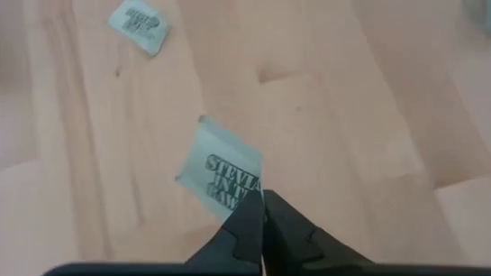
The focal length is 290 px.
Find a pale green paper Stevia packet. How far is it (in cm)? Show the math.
Pixel: (222, 177)
Edge pixels: (200, 198), (240, 140)
Span in the image = sqrt((240 - 200)^2 + (198 - 140)^2) = 70 px
True span ≈ 2.7 cm
Depth = focal length * true span / span in the image = 290 * 2.7 / 70 = 11.2 cm
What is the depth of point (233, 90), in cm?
24.7
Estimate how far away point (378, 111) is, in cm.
23.0
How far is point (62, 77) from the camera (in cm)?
26.7
